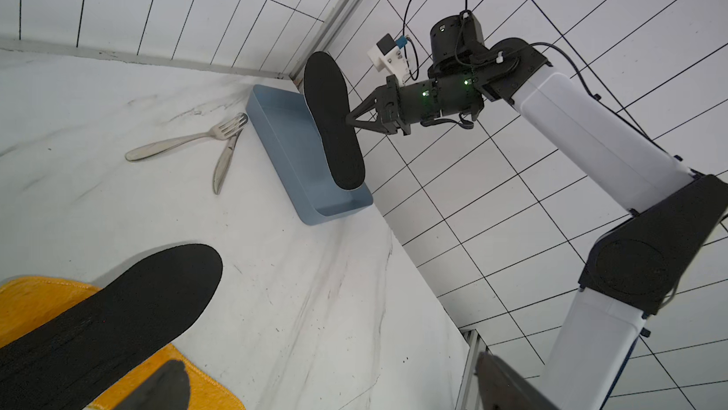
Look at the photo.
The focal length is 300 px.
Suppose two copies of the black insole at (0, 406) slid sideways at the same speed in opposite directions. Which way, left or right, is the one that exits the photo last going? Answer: Right
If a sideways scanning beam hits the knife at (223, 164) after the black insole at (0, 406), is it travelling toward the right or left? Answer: Right
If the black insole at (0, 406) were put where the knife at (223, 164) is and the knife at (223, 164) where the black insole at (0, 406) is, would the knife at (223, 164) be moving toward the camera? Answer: Yes
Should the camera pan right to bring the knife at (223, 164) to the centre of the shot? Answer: No
